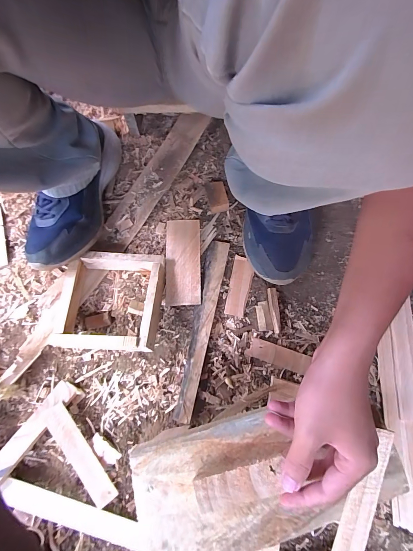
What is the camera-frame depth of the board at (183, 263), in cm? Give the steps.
Edge pixels: (183, 220), (183, 306)
Actual size across the line of sight ≈ 14.7 cm
Apparent size = 306 - 220 = 86 px
Focal length ≈ 280 px
Depth = focal length * actual size / apparent size = 280 * 14.7 / 86 = 47.9 cm
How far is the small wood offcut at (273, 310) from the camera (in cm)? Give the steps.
Edge pixels: (271, 287), (276, 334)
Actual size across the line of sight ≈ 7.6 cm
Apparent size = sqrt((276 - 271)^2 + (334 - 287)^2) = 47 px
Depth = focal length * actual size / apparent size = 280 * 7.6 / 47 = 45.3 cm
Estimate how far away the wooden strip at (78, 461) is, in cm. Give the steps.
Edge pixels: (50, 408), (109, 503)
Actual size across the line of sight ≈ 15.9 cm
Apparent size = sqrt((109 - 50)^2 + (503 - 408)^2) = 112 px
Depth = focal length * actual size / apparent size = 280 * 15.9 / 112 = 39.8 cm
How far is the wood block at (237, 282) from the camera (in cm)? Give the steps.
Edge pixels: (245, 257), (234, 317)
Actual size across the line of sight ≈ 10.1 cm
Apparent size = sqrt((245 - 234)^2 + (317 - 257)^2) = 61 px
Depth = focal length * actual size / apparent size = 280 * 10.1 / 61 = 46.4 cm
